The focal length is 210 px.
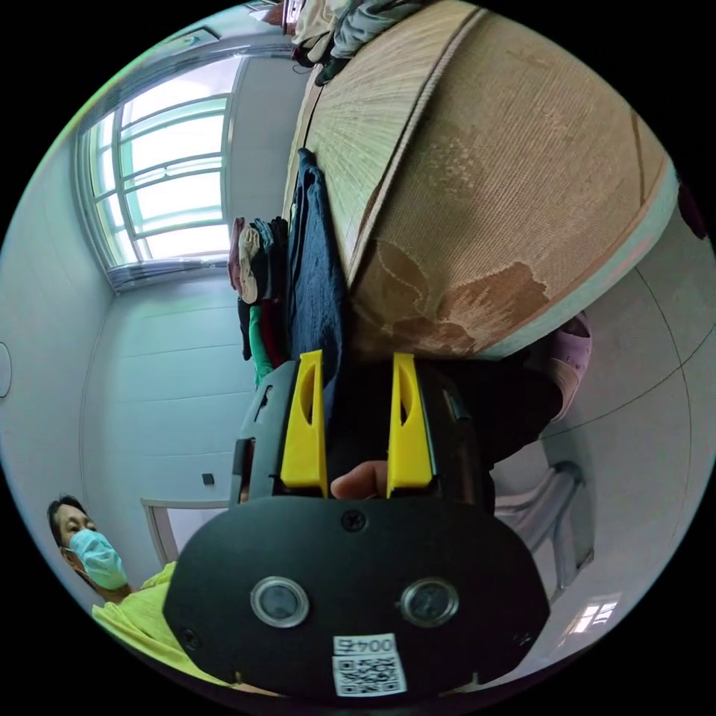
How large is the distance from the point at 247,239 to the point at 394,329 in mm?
855

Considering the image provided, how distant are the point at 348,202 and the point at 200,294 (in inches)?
104.21

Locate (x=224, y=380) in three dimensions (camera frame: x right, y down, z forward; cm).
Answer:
(-124.1, 14.8, 166.2)

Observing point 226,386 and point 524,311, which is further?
point 226,386

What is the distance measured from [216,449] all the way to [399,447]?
1.925m

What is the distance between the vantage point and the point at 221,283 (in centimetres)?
205.7

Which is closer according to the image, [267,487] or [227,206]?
[267,487]

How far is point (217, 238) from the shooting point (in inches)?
70.83

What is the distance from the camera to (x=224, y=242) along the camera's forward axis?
187.2 centimetres

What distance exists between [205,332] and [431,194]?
2364mm

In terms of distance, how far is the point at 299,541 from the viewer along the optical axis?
0.039 metres

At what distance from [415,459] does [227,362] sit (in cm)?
210.3

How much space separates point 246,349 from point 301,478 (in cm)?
132.0

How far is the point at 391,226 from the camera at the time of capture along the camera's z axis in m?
0.101

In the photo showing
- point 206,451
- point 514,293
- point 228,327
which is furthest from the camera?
point 228,327

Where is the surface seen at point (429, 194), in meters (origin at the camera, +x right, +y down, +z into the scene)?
(0.034, -0.083, 0.079)

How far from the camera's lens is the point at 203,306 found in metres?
1.882

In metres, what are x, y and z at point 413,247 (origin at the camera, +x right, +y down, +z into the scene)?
(0.030, -0.067, 0.107)

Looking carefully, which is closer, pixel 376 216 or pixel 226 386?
pixel 376 216

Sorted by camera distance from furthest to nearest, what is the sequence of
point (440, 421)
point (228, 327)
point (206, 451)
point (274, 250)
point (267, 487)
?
point (228, 327) → point (206, 451) → point (274, 250) → point (440, 421) → point (267, 487)

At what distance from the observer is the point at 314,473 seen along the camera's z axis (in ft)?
0.202

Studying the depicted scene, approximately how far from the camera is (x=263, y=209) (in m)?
1.578

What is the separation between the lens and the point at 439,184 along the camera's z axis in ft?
0.239
